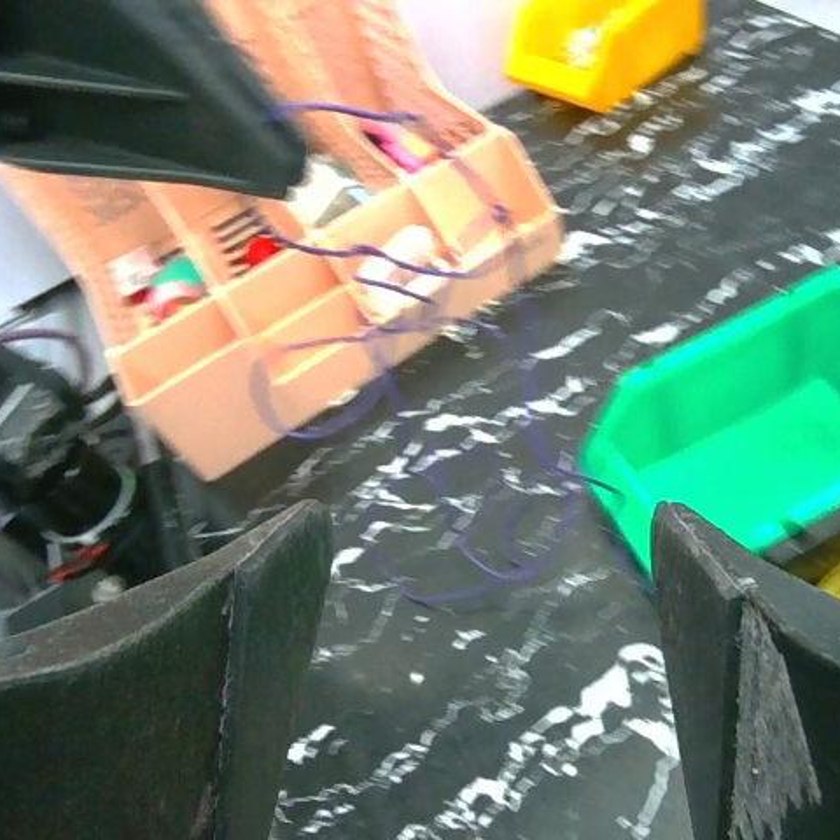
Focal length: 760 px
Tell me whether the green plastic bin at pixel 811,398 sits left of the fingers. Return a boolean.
False

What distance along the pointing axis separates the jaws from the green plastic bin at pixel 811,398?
9.0 in.

